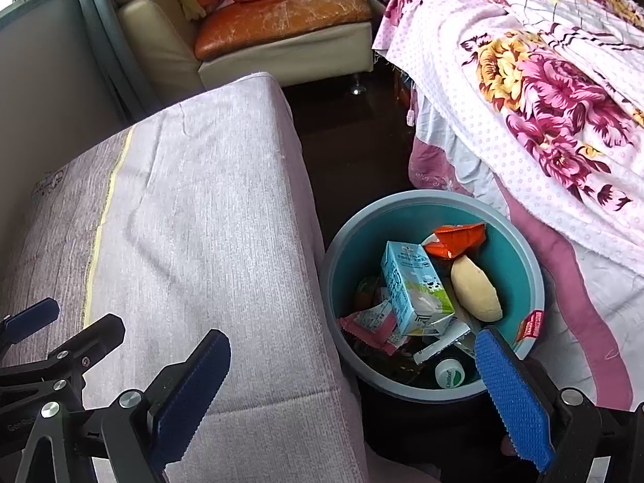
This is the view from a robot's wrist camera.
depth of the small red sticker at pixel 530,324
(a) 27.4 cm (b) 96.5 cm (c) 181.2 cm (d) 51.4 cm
a
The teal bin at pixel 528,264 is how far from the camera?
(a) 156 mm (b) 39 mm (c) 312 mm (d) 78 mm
c
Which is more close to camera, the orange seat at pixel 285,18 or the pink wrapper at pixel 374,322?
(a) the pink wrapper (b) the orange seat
a
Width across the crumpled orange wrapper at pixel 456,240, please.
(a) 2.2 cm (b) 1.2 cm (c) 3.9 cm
c
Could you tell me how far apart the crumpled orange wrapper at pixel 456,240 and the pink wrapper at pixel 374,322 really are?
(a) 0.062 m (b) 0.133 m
b
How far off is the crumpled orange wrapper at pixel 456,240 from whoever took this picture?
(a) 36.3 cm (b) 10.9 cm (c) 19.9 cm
a
